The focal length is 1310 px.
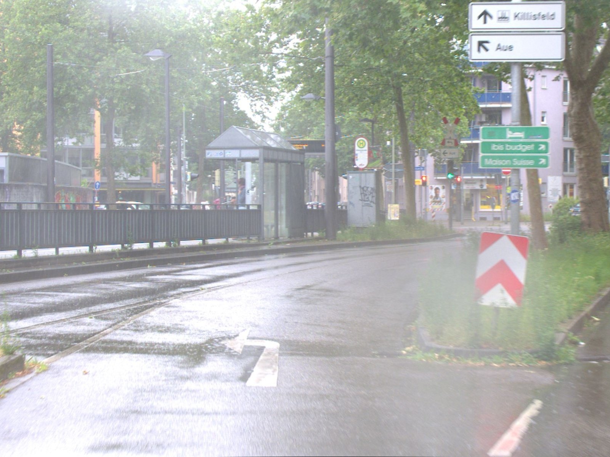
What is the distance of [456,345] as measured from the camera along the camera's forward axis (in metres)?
13.5

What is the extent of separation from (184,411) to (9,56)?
65.3m

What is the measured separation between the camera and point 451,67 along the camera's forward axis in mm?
18858

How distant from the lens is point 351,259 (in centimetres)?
1375

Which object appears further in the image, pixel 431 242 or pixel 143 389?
pixel 431 242

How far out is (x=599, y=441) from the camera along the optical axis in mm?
13163

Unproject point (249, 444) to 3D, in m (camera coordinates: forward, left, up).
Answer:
(8.32, 0.35, -1.37)

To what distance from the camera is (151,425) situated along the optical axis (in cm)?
910

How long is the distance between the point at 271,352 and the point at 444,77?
669 centimetres

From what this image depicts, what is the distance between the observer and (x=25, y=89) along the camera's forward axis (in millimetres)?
65826

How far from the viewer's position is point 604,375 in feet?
43.4

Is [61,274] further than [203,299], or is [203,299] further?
[61,274]

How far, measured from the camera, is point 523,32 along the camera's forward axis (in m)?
18.7

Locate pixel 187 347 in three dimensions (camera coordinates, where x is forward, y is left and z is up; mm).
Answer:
(13663, 1224, -1231)

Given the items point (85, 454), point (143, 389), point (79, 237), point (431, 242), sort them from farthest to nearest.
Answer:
point (79, 237) → point (431, 242) → point (143, 389) → point (85, 454)

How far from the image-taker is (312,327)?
44.6ft

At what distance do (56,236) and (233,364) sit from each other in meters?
12.4

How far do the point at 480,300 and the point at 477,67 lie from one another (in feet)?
20.4

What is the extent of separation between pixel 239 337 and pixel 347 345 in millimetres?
1847

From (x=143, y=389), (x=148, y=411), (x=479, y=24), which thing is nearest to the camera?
(x=148, y=411)

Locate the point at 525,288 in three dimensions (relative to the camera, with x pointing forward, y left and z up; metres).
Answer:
(13.46, -2.28, -0.62)

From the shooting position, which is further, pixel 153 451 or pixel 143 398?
pixel 143 398

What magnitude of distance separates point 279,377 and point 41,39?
177 ft
